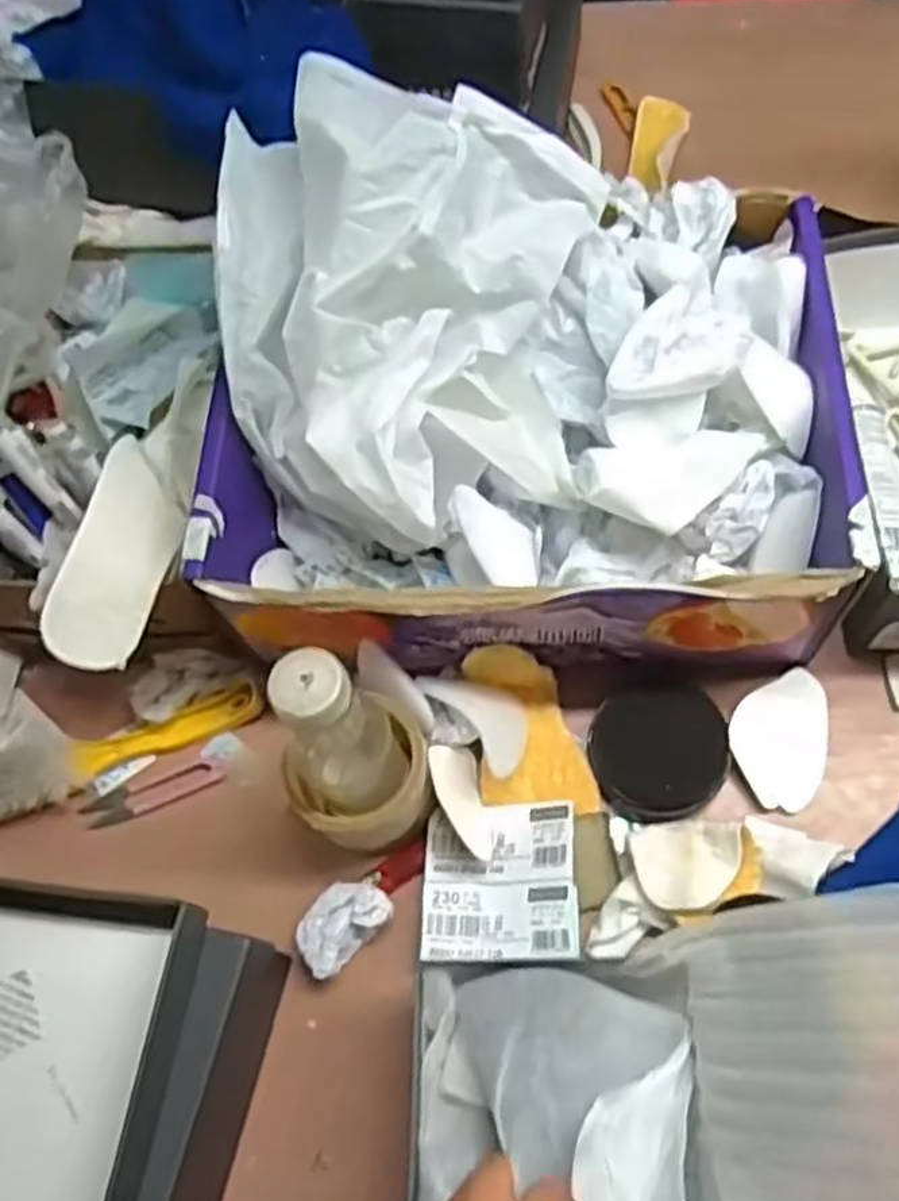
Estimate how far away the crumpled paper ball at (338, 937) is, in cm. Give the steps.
Endpoints: (378, 886), (302, 965)
True size ≈ 6.9 cm
Size in the image = sqrt((378 - 302)^2 + (965 - 886)^2) = 110 px
Focal length ≈ 910 px
Distance = focal length * true size / size in the image = 910 * 6.9 / 110 = 57.1 cm
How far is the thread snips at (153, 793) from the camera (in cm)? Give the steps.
Endpoints: (85, 824), (225, 770)
True size ≈ 10.5 cm
Size in the image = sqrt((225 - 85)^2 + (824 - 770)^2) = 150 px
Distance = focal length * true size / size in the image = 910 * 10.5 / 150 = 63.7 cm
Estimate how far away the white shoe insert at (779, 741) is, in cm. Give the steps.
Endpoints: (792, 668), (792, 815)
True size ≈ 9.8 cm
Size in the image = 815 - 668 = 147 px
Distance = focal length * true size / size in the image = 910 * 9.8 / 147 = 60.7 cm
